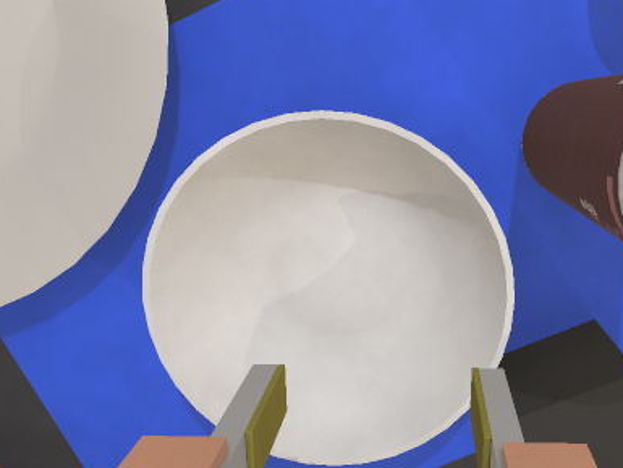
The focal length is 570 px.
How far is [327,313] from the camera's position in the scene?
0.275 metres

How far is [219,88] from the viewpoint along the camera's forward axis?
265 millimetres

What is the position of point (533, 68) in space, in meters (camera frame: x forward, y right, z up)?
(0.235, 0.099, 0.073)

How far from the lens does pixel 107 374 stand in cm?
30.8

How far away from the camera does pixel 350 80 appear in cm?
25.3

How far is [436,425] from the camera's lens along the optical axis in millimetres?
238

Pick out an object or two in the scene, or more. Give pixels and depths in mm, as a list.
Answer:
- bowl (330,282): 271 mm
- block (593,410): 208 mm

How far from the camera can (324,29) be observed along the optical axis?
0.820 feet

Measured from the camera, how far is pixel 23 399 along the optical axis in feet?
1.055

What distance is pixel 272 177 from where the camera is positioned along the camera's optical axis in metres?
0.254

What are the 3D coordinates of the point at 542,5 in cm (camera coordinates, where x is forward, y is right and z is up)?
(22.9, 10.1, 9.9)
